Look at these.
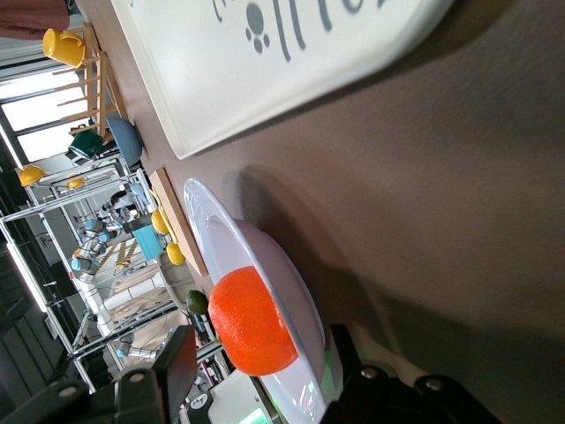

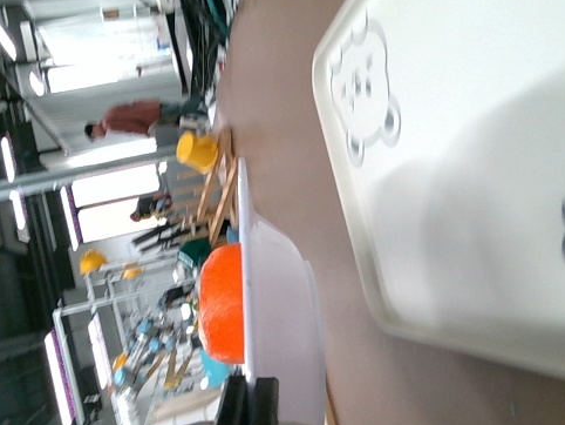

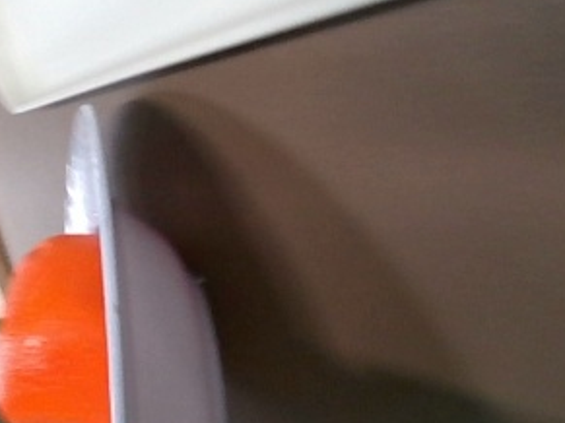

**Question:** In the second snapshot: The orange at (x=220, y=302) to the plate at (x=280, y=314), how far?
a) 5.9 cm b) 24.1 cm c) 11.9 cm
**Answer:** a)

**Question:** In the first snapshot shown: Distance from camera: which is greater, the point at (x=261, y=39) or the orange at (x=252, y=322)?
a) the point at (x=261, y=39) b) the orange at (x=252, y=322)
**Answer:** b)

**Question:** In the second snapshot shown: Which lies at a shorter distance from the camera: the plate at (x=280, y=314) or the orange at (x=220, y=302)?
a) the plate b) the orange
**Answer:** a)

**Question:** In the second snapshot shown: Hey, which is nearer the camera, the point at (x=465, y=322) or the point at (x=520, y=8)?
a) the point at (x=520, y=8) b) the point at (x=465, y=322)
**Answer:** a)

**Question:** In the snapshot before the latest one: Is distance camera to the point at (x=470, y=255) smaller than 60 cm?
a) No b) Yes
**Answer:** b)

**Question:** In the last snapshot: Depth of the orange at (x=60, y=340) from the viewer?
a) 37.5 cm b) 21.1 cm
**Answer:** b)

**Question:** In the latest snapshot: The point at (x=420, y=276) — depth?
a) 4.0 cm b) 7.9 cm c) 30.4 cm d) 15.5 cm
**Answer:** d)

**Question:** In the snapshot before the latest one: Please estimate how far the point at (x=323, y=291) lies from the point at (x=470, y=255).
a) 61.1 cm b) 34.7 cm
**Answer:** b)

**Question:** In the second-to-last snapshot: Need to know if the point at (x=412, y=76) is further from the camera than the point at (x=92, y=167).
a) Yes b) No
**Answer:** b)

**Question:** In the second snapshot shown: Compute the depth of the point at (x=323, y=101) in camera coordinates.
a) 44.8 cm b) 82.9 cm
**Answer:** a)

